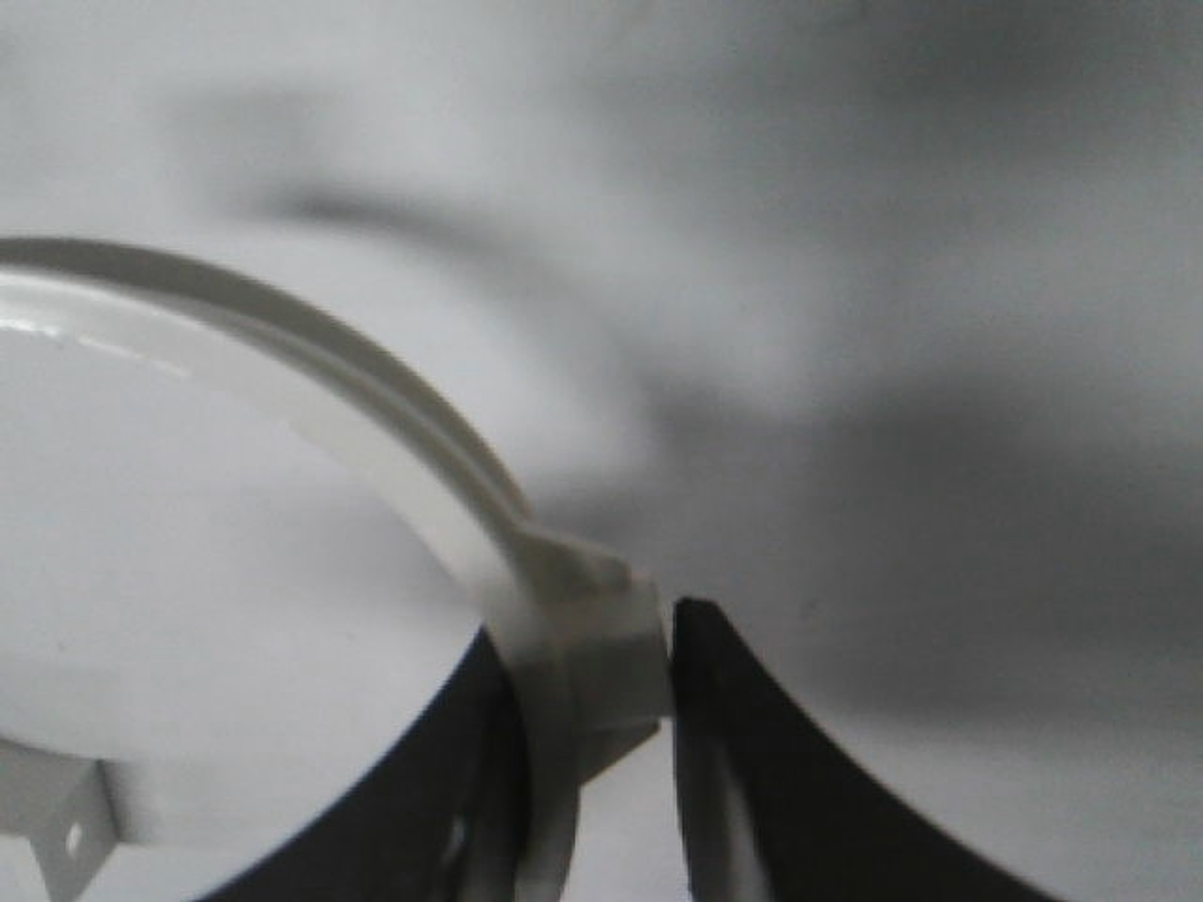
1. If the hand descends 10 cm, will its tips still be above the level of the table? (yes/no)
no
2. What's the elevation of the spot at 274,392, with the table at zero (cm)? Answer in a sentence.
The spot at 274,392 is 6.0 cm above the table.
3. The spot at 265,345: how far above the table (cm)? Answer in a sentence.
Measured up from the table, the spot at 265,345 is at 5.9 cm.
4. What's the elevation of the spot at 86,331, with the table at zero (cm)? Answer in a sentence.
The spot at 86,331 is 6.1 cm above the table.
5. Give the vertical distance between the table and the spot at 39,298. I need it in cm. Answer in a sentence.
Relative to the table, the height of the spot at 39,298 is 6.1 cm.
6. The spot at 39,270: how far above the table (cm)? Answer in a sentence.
Relative to the table, the height of the spot at 39,270 is 5.9 cm.
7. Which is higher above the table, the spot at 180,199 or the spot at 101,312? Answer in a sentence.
Of the spot at 180,199 and the spot at 101,312, the spot at 101,312 is higher.
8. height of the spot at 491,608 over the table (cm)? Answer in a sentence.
Relative to the table, the height of the spot at 491,608 is 6.1 cm.
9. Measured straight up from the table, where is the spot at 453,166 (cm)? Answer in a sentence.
Relative to the table, the height of the spot at 453,166 is 0.0 cm.
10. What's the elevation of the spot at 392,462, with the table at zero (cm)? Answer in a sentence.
The spot at 392,462 is 6.0 cm above the table.
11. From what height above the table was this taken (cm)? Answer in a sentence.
The lens's height over the table is 14.4 cm.
